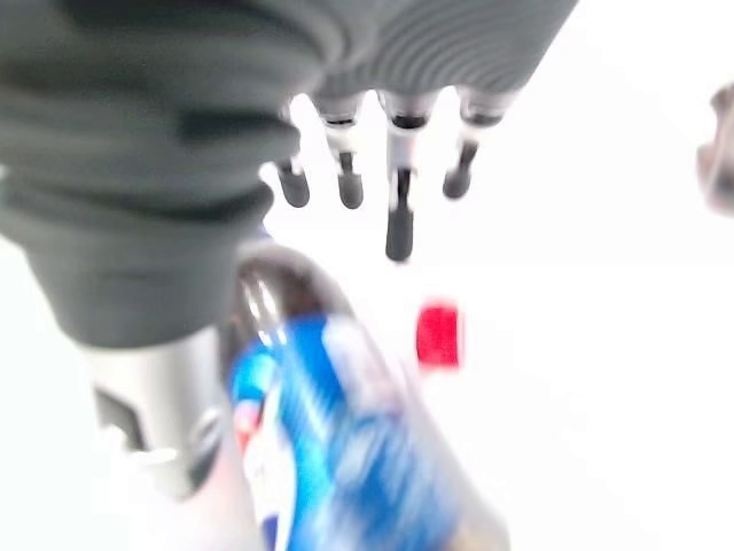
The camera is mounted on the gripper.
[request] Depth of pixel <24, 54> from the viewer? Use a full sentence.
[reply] The estimated depth of pixel <24, 54> from the camera is 34 mm.
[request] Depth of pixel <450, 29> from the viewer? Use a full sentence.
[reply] The estimated depth of pixel <450, 29> from the camera is 66 mm.
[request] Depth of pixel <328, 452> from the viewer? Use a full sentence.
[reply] The estimated depth of pixel <328, 452> from the camera is 99 mm.
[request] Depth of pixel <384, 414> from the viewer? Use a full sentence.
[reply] The estimated depth of pixel <384, 414> from the camera is 105 mm.
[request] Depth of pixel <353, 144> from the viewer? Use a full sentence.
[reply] The estimated depth of pixel <353, 144> from the camera is 133 mm.
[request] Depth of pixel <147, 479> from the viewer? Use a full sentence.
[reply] The estimated depth of pixel <147, 479> from the camera is 83 mm.
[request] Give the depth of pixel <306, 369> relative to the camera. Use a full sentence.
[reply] Pixel <306, 369> appears at a camera distance of 109 mm.
